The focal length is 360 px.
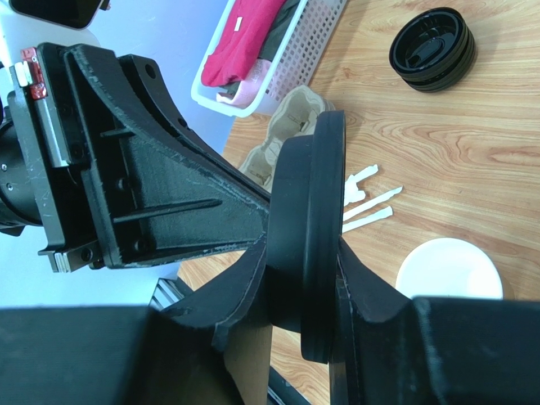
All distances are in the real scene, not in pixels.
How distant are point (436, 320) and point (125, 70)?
185 mm

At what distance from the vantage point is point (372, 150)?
49.8 cm

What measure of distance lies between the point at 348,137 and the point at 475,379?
53.2 cm

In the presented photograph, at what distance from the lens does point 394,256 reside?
1.410 feet

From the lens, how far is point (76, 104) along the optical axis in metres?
0.161

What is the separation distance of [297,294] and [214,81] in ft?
2.134

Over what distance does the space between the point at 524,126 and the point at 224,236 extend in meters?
0.351

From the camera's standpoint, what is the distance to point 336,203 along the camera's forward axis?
105 millimetres

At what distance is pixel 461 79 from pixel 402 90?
3.21 inches

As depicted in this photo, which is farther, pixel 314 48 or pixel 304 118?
pixel 314 48

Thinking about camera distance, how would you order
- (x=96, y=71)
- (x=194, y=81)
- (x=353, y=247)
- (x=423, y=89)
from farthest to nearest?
(x=194, y=81) > (x=353, y=247) > (x=423, y=89) > (x=96, y=71)

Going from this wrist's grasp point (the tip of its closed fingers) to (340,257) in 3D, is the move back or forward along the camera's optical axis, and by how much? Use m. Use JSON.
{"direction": "back", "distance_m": 0.037}

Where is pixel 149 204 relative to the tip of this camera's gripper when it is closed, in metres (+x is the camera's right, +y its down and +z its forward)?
(-0.069, -0.016, 0.030)

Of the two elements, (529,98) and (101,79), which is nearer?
(101,79)

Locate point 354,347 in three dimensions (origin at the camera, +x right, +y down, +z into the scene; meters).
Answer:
(0.015, 0.026, 0.064)

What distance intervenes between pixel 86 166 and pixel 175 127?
43 mm

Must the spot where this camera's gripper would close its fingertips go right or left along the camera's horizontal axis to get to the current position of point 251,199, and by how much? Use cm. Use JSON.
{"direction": "left", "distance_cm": 1.9}

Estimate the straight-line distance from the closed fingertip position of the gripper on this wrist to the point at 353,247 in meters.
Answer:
0.347

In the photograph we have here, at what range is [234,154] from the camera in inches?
30.39

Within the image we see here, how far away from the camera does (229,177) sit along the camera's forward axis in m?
0.170

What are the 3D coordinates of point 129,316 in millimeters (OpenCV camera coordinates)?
(-14, 11, 36)

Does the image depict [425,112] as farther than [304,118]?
No

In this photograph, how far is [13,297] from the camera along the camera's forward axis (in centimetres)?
71.2

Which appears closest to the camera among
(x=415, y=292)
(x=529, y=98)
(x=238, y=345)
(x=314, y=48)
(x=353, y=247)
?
(x=238, y=345)

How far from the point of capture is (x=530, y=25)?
37.6 cm

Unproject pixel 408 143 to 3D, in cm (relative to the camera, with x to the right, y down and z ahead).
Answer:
(18.0, -7.6, 45.5)

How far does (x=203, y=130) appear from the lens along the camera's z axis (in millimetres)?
832
